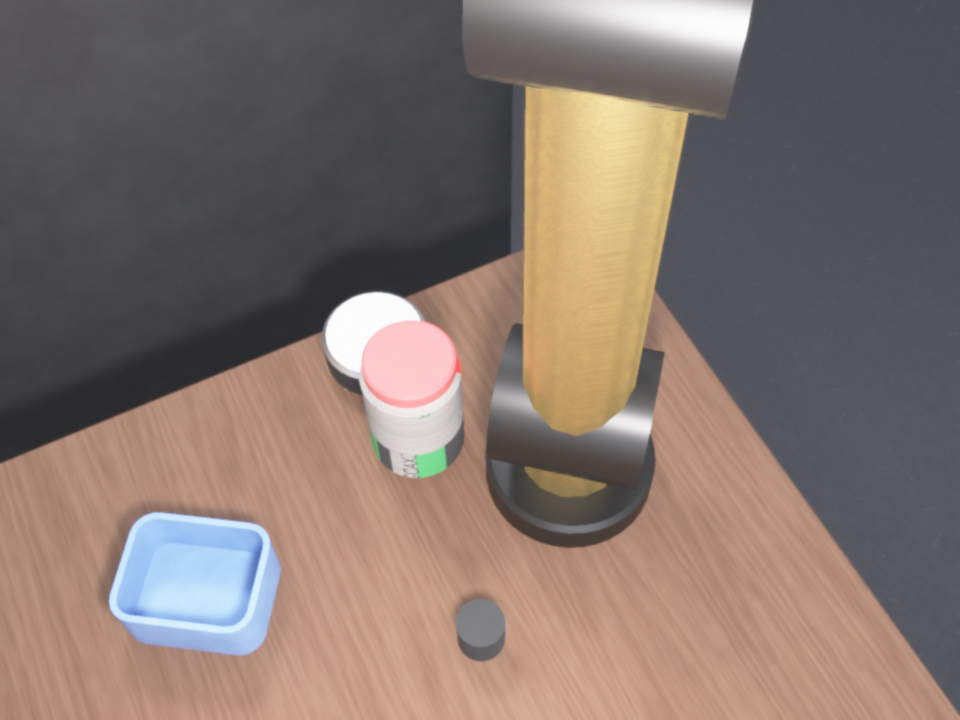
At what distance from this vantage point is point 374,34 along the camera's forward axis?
0.997m

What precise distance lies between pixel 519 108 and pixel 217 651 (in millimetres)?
1325

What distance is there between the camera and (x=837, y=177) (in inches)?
72.94

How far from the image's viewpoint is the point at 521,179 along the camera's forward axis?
6.104ft

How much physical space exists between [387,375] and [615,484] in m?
0.175

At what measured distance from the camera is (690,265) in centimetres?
176.2

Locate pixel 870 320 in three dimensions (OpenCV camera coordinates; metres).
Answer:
(0.584, -0.059, 1.703)

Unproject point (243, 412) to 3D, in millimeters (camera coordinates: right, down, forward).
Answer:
(-191, 42, 921)

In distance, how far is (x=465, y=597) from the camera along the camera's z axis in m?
0.835

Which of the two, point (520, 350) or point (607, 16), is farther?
point (520, 350)

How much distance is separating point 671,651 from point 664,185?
400 millimetres

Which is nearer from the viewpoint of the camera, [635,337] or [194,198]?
[635,337]

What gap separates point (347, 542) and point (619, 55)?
0.520 m

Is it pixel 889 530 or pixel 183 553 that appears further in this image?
pixel 889 530

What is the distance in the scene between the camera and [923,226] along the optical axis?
5.893 ft

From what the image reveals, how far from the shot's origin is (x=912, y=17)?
2.051 m

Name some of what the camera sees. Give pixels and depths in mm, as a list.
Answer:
- tray (196, 583): 840 mm
- cylinder (480, 630): 788 mm

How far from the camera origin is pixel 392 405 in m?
0.795
